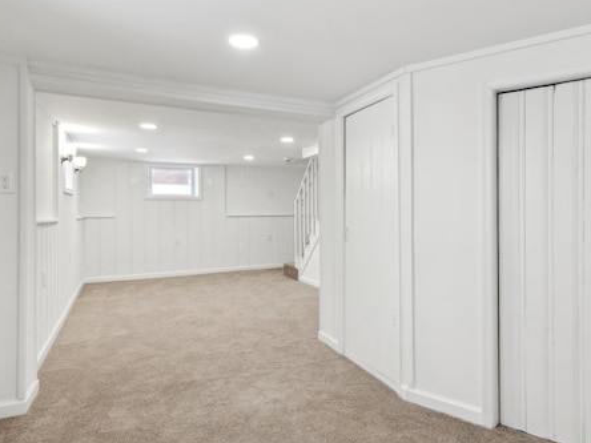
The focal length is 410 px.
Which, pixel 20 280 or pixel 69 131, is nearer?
pixel 20 280

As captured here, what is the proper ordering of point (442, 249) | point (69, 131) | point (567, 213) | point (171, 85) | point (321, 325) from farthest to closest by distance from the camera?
point (69, 131)
point (321, 325)
point (171, 85)
point (442, 249)
point (567, 213)

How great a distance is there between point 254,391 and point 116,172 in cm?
576

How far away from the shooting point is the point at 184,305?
5.63 m

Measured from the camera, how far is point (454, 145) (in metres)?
2.40

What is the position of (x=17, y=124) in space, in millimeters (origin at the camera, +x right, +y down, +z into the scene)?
(-1664, -597, 2724)

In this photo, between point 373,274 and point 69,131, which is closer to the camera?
point 373,274

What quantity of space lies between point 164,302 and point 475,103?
4817mm

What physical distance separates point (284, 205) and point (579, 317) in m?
7.12

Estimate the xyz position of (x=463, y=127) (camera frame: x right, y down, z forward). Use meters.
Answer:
(1.01, -0.57, 2.35)

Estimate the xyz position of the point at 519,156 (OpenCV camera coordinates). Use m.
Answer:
(1.27, -0.37, 2.19)

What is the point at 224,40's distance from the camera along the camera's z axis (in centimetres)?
226

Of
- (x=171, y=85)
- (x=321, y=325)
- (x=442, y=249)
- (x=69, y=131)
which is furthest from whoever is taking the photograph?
(x=69, y=131)

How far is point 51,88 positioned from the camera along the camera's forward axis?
2867 mm

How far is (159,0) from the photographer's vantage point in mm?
1839

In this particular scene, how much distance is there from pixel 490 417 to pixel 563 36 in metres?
2.10

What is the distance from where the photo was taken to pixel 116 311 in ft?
17.6

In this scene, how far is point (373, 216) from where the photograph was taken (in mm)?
3098

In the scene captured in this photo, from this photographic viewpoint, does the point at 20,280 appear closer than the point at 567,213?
No

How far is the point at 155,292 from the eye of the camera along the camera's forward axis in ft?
21.4

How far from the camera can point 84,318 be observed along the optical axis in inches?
199

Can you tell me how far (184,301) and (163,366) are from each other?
2420mm

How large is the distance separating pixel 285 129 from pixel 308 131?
0.27 meters
